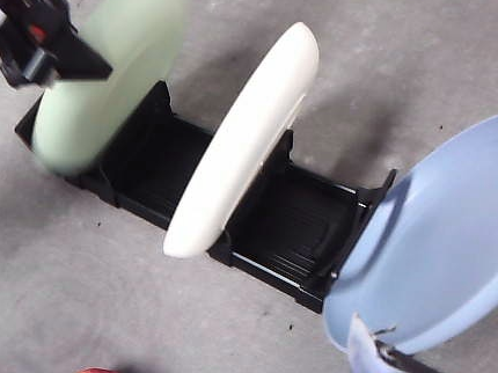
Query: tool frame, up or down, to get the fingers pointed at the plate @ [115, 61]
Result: Up
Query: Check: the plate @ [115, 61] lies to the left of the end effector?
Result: Yes
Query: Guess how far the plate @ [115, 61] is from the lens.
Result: 16.0 inches
